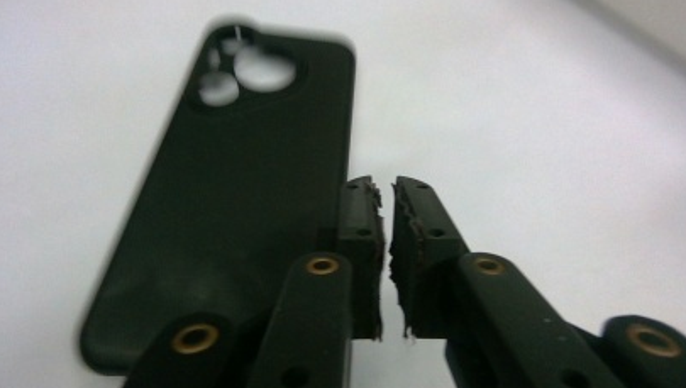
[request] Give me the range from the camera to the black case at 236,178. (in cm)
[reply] approx. 13.8 cm
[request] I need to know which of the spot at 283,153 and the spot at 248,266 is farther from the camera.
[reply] the spot at 283,153
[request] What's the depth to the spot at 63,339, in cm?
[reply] approx. 11.4 cm
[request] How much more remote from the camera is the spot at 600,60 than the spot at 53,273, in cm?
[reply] approx. 8.9 cm
